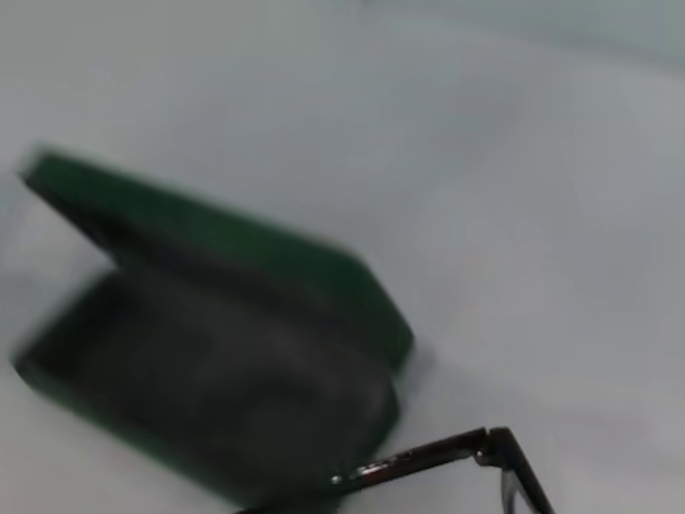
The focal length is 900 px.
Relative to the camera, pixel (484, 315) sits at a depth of 37 cm.
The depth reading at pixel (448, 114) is 46 cm.
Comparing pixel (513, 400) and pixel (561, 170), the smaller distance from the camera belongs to pixel (513, 400).
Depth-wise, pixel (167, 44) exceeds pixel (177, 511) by 22 cm.
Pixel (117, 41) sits 56 cm from the camera.
